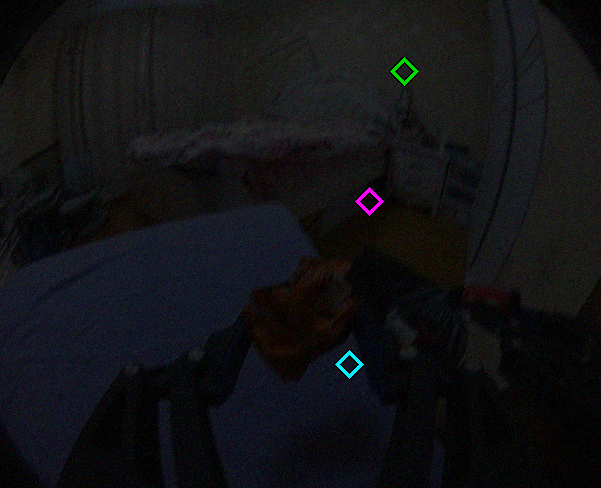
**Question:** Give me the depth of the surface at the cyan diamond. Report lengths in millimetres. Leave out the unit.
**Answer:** 164

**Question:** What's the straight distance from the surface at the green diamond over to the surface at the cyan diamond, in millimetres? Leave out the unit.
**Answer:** 2540

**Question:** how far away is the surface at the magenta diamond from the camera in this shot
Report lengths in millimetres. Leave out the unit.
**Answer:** 1934

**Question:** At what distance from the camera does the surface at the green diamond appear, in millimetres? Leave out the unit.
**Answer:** 1572

